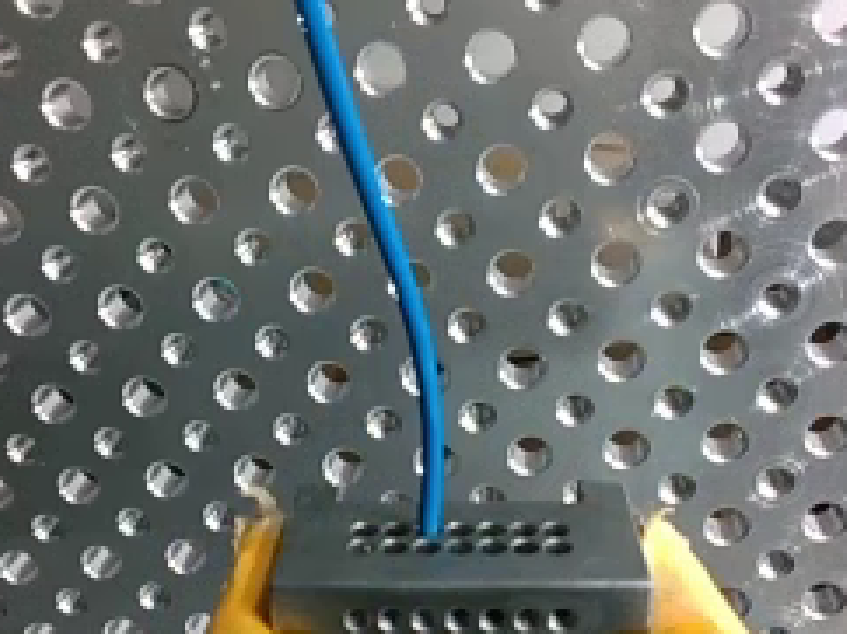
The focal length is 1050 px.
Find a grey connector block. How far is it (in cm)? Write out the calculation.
Position in the image: (512, 593)
Edges: (273, 582), (644, 573)
Size in pixels = √((644 - 273)² + (582 - 573)²) = 371 px
Physical size ≈ 4.1 cm
Depth = focal length · physical size / size in pixels = 1050 · 4.1 / 371 = 11.6 cm
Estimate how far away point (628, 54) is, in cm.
18.7
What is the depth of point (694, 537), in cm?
22.8
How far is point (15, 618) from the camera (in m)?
0.252
